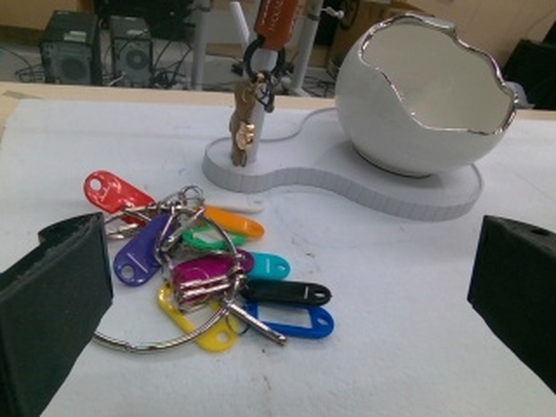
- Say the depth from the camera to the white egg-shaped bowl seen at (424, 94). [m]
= 0.348
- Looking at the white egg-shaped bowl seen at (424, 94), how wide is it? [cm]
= 12.7
